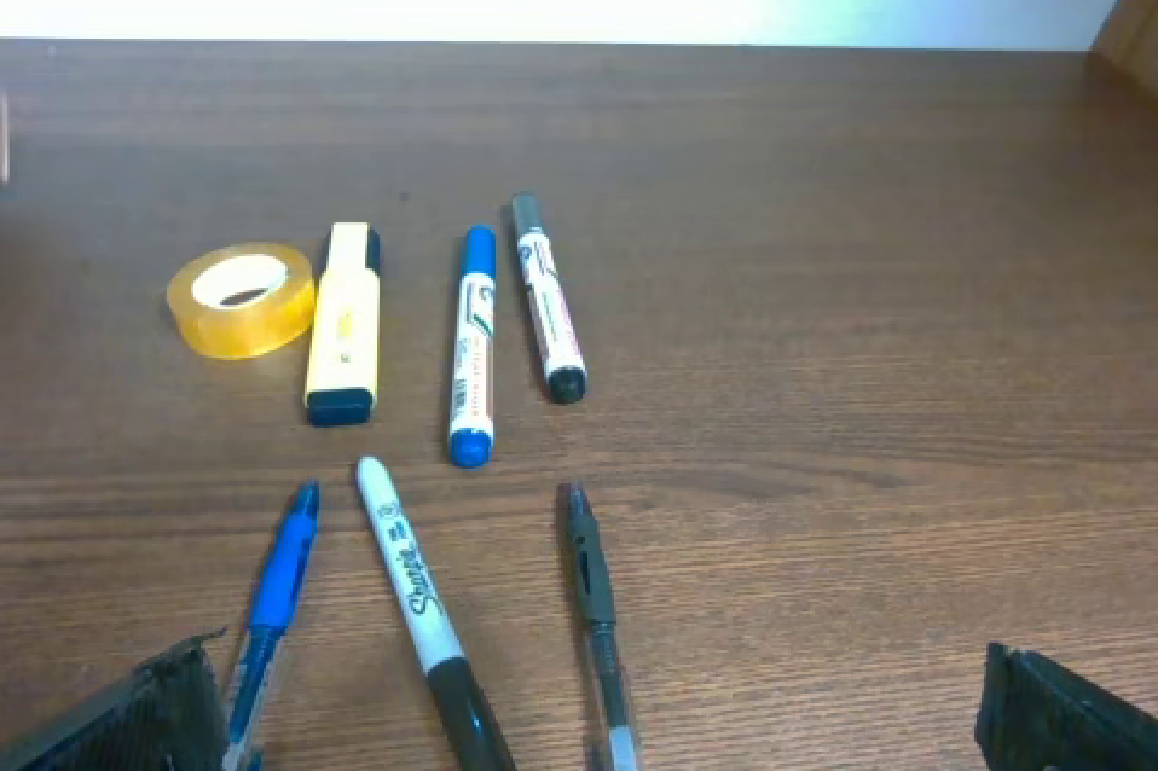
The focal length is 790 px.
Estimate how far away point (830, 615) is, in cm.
25.8
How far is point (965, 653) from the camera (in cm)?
25.2
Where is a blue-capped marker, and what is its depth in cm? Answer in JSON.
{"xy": [479, 250], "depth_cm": 35.9}
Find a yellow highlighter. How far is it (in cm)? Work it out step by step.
Location: (344, 334)
Opposite edges: (314, 323), (375, 324)
Span in the image = √((375 − 314)² + (324 − 323)²) = 61 px
Physical span ≈ 2.4 cm
Depth = focal length × physical span / span in the image = 790 × 2.4 / 61 = 31.1 cm
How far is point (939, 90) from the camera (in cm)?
56.7
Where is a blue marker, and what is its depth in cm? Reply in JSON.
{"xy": [281, 586], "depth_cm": 23.9}
